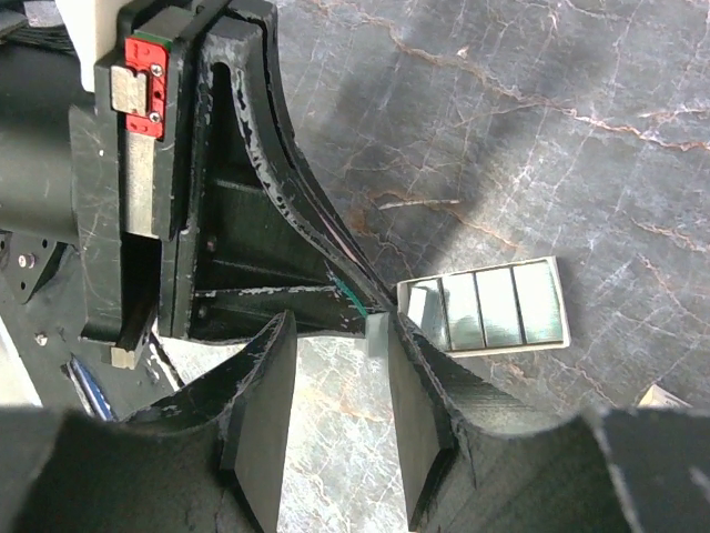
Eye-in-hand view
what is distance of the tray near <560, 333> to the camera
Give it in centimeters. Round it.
16 centimetres

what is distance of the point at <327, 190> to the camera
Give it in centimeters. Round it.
21 centimetres

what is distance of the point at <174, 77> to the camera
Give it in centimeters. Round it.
10 centimetres

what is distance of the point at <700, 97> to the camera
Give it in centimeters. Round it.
15 centimetres

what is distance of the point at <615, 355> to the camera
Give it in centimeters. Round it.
16 centimetres

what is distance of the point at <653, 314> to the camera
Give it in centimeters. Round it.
15 centimetres

